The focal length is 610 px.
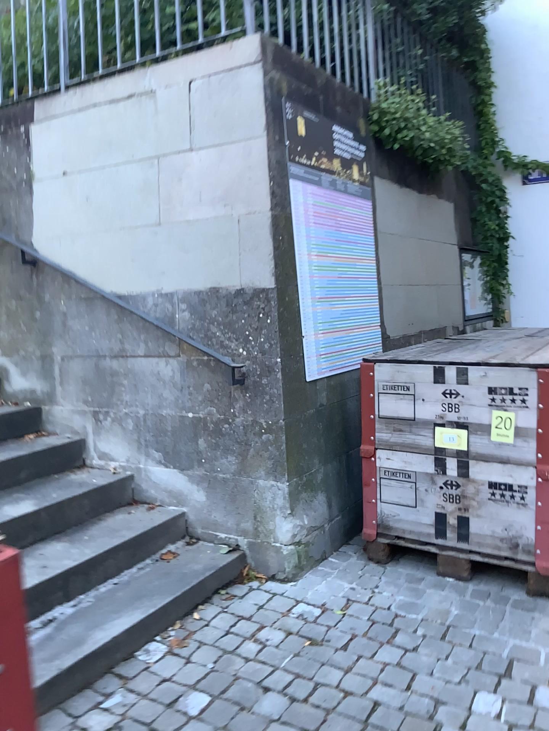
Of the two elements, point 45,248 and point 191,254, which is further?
point 45,248

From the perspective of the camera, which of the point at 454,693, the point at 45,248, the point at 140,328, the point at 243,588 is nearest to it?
the point at 454,693

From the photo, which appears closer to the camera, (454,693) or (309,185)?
(454,693)

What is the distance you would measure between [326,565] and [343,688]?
0.84 m

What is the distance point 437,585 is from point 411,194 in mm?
2550

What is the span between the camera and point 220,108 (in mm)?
2707

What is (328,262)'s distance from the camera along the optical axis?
3.01 metres

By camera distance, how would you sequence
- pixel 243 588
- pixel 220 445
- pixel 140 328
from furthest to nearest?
1. pixel 140 328
2. pixel 220 445
3. pixel 243 588

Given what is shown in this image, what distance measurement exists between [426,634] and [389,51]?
12.1 feet

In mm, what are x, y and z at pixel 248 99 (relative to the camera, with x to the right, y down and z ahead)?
(-106, -1112, 2635)

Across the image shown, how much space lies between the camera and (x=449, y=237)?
15.3 feet

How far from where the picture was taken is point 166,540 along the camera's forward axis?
9.04 feet

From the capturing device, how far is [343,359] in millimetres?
3037

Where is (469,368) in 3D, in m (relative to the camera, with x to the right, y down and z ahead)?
(0.82, 0.05, 2.56)

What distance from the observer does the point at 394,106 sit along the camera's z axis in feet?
11.6

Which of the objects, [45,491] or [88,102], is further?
[88,102]

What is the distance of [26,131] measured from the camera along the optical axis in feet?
11.3

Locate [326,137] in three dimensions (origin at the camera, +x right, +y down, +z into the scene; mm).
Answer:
(261, -1094, 3029)

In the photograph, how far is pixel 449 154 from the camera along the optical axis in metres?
4.08

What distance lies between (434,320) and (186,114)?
2.38 meters

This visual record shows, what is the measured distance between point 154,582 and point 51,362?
1430 mm

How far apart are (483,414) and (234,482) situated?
3.68 ft

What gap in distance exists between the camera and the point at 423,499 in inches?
105
